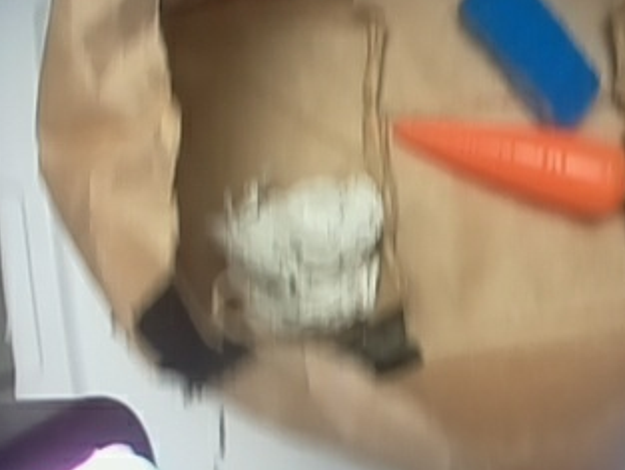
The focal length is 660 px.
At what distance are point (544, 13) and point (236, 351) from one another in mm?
188

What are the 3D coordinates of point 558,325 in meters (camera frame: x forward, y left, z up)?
(0.263, -0.100, -0.037)

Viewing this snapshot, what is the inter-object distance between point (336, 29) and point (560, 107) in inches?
3.93

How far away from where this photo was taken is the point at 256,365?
0.518 feet

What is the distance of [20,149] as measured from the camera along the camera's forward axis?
299 mm

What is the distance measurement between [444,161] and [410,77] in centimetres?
4.0

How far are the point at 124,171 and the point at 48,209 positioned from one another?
0.449 ft

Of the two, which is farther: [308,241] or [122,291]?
[308,241]

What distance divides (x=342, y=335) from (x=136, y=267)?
104mm

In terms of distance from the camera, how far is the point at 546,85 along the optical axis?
251 mm

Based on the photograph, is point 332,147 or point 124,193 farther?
point 332,147

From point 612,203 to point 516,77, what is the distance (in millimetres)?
63

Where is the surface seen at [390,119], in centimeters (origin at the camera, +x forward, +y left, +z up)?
(27.7, -3.2, 4.9)

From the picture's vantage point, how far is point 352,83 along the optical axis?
279 mm

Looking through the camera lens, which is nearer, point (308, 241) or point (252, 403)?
point (252, 403)

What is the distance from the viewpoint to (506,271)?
26.8cm

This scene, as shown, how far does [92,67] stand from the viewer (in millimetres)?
179

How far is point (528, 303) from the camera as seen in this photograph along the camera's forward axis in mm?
266

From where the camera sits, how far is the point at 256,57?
284 millimetres

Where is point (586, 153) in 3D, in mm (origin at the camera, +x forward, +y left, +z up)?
(248, -106, 32)

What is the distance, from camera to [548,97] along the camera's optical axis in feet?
0.820
